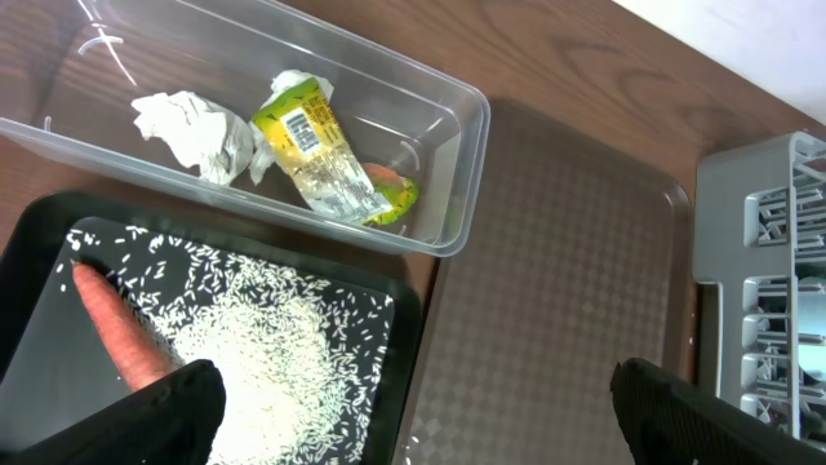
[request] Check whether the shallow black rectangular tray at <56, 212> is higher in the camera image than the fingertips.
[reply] Yes.
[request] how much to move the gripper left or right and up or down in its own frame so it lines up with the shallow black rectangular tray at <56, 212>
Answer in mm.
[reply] 254mm left, 43mm down.
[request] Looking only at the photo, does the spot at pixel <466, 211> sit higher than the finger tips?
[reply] Yes.
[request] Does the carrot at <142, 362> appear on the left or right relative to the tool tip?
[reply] Left.
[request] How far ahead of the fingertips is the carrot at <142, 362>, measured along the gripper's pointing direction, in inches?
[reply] 5.6in.
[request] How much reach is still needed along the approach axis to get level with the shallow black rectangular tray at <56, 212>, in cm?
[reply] 19.7cm.
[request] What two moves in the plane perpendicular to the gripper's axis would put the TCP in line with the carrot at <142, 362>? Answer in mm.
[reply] 185mm left, 130mm down.
